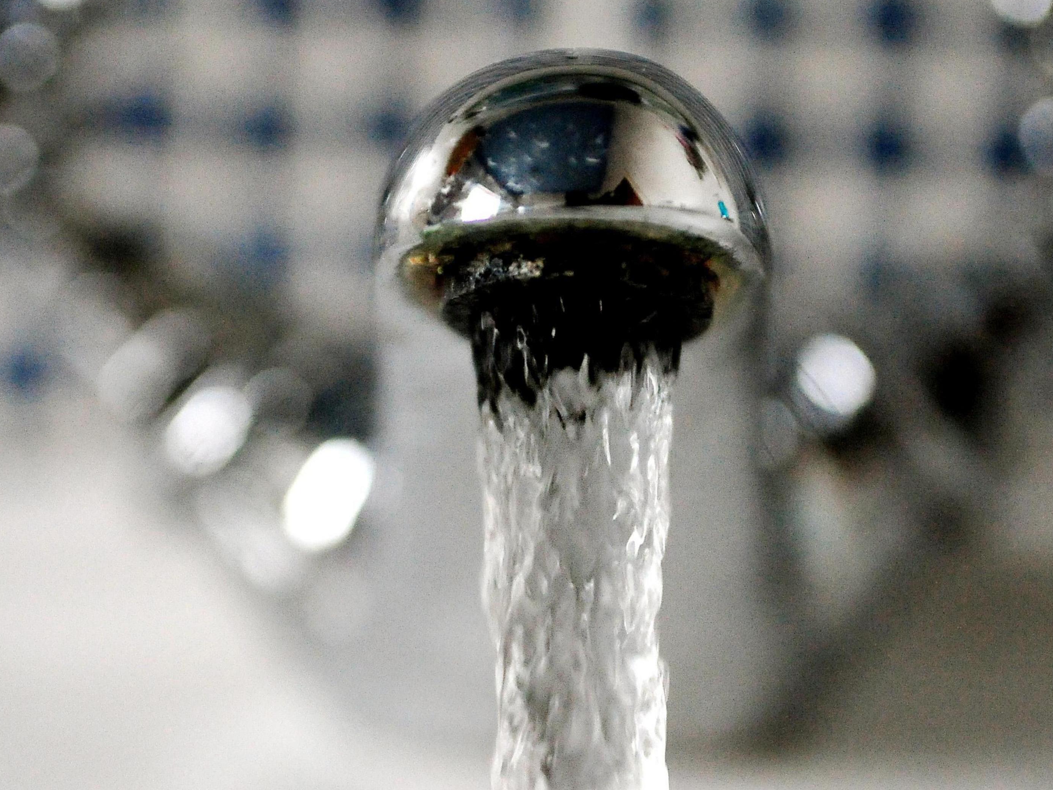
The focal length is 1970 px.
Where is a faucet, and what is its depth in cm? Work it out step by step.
Pixel: (564, 254)
Opposite edges: (559, 50), (675, 732)
Size in the image = √((675 − 559)² + (732 − 50)²) = 692 px
Physical size ≈ 5.9 cm
Depth = focal length × physical size / size in the image = 1970 × 5.9 / 692 = 16.8 cm
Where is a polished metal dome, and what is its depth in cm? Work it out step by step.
Pixel: (569, 173)
Opposite edges: (388, 179), (746, 167)
Size in the image = √((746 − 388)² + (179 − 167)²) = 358 px
Physical size ≈ 2.9 cm
Depth = focal length × physical size / size in the image = 1970 × 2.9 / 358 = 16.0 cm
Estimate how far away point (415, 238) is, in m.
0.164
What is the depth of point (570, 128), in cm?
16.0
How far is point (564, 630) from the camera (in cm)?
18.7
